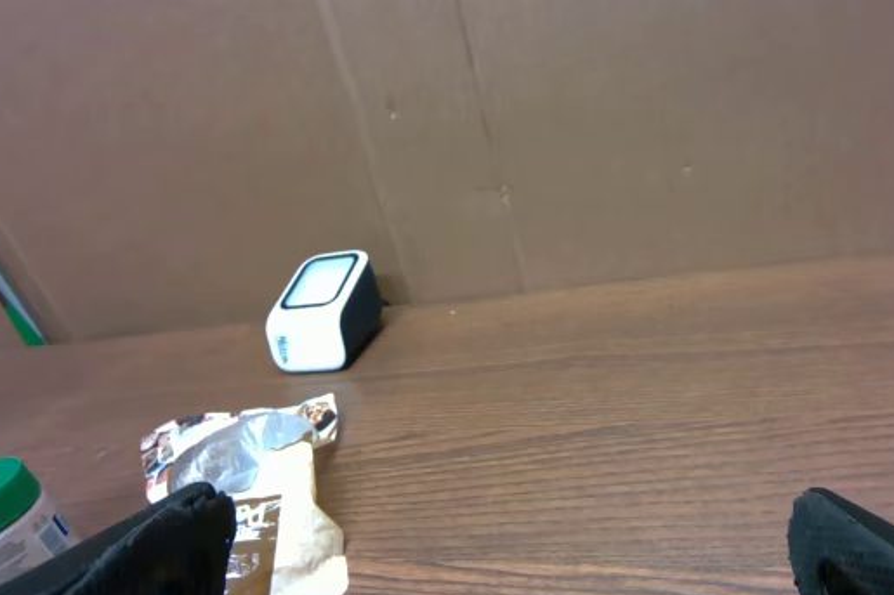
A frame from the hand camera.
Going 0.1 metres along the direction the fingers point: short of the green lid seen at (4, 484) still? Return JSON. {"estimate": true}
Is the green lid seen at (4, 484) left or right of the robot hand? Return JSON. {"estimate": "left"}
